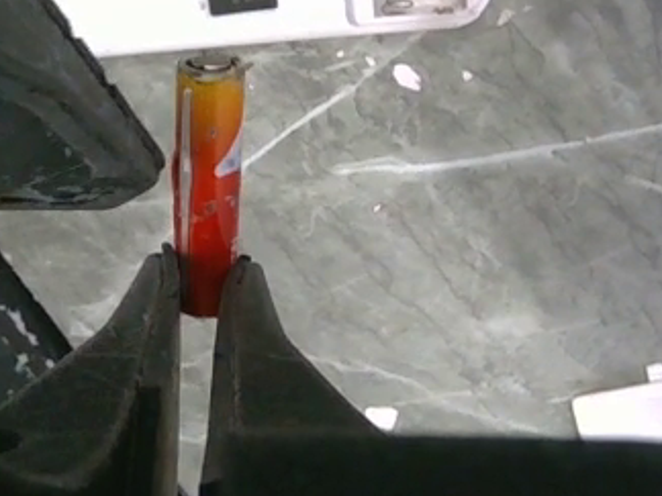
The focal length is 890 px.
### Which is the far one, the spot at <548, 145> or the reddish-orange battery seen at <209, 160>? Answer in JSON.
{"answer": "spot at <548, 145>"}

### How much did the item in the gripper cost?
The photo cannot show that.

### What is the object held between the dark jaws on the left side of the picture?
It is a cylindrical battery.

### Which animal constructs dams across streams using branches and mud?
The beaver constructs dams using branches and mud.

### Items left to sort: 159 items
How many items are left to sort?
There are 159 items left to sort.

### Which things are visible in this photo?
The photo shows dark gripper jaws, a red and orange battery, white plastic objects, small white fragments and a grey veined surface.

